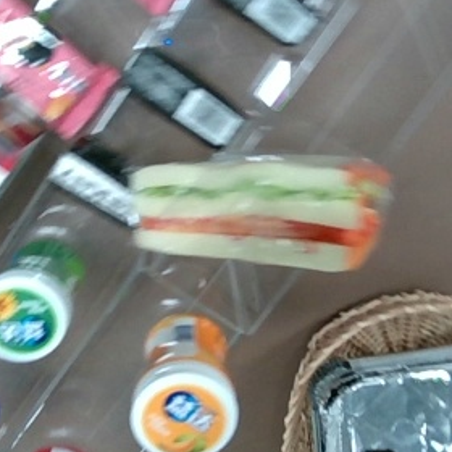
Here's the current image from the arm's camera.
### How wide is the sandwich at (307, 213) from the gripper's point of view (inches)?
2.0 in

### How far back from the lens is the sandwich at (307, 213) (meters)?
0.281 m

